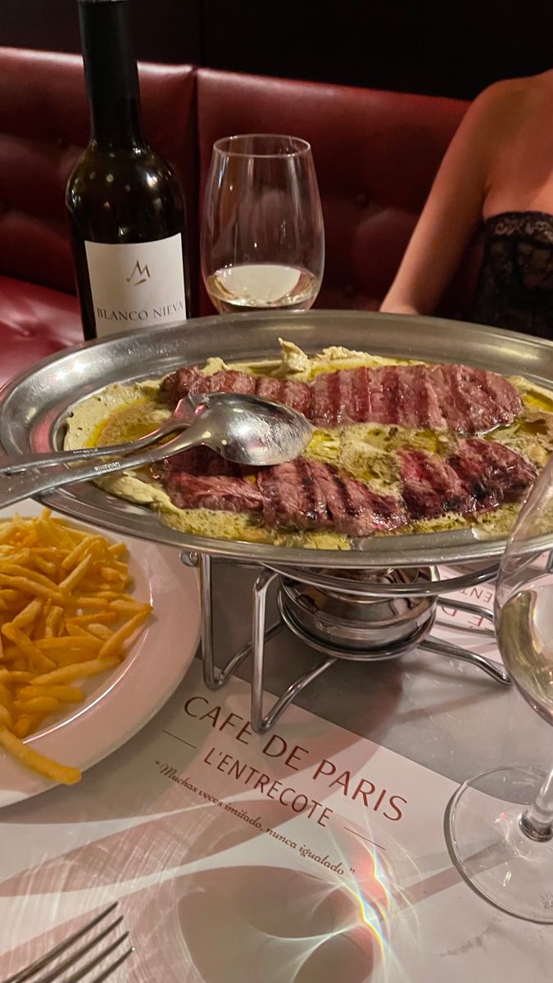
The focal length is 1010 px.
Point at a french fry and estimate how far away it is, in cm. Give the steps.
Pixel: (77, 670)
Edges: (33, 682), (118, 659)
Span in the image = √((118 - 33)² + (682 - 659)²) = 88 px
Real span ≈ 5.0 cm
Distance from the camera = focal length · real span / span in the image = 1010 · 5.0 / 88 = 57.4 cm
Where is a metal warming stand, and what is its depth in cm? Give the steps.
Pixel: (341, 620)
Edges: (201, 635), (491, 611)
Span in the image = √((491 - 201)² + (635 - 611)²) = 291 px
Real span ≈ 17.7 cm
Distance from the camera = focal length · real span / span in the image = 1010 · 17.7 / 291 = 61.4 cm
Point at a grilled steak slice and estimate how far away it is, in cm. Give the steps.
Pixel: (374, 394)
Edges: (161, 385), (522, 406)
Span in the image = √((522 - 161)² + (406 - 385)²) = 362 px
Real span ≈ 24.3 cm
Distance from the camera = focal length · real span / span in the image = 1010 · 24.3 / 362 = 67.8 cm
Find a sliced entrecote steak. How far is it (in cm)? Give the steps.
Pixel: (351, 496)
Edges: (168, 493), (534, 478)
Span in the image = √((534 - 168)² + (493 - 478)²) = 366 px
Real span ≈ 21.2 cm
Distance from the camera = focal length · real span / span in the image = 1010 · 21.2 / 366 = 58.5 cm
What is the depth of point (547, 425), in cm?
66.9
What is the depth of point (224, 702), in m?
0.598
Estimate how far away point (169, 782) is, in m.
0.553
